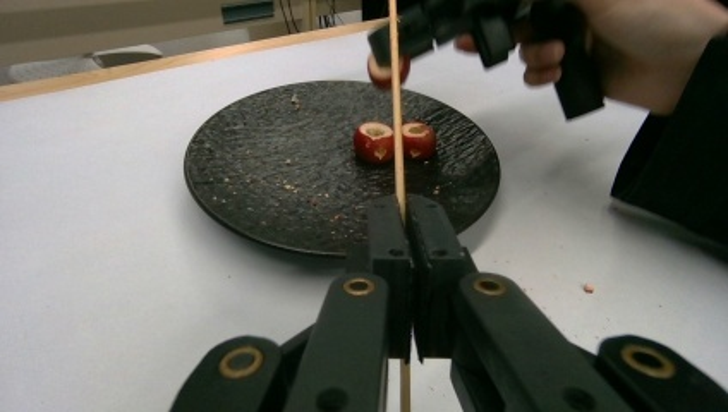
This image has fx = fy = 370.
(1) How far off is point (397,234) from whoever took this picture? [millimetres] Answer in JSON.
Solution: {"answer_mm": 87}
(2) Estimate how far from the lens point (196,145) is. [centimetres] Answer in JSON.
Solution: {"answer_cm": 24.6}
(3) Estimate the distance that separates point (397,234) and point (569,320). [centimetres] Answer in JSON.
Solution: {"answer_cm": 14.5}
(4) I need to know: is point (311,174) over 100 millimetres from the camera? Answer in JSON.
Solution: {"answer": true}
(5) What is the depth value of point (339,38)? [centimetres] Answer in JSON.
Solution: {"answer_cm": 50.5}
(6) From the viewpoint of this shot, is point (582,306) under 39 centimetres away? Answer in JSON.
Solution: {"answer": true}
